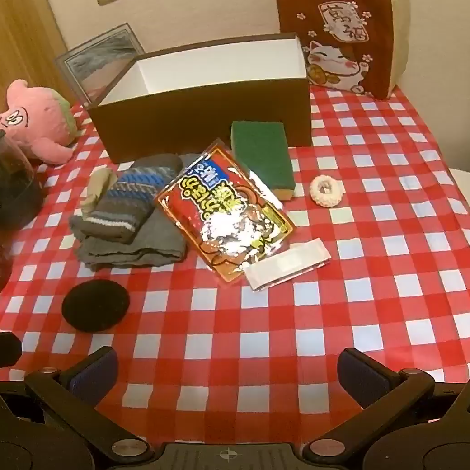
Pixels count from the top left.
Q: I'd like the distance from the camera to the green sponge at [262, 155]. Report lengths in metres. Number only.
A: 0.404
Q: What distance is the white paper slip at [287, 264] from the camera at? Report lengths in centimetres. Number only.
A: 34.8
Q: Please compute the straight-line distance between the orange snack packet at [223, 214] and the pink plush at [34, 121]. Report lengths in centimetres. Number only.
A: 45.1
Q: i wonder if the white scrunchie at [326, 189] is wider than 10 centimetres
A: no
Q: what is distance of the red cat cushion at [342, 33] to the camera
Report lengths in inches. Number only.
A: 18.8
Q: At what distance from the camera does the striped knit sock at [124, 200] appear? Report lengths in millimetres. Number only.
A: 400
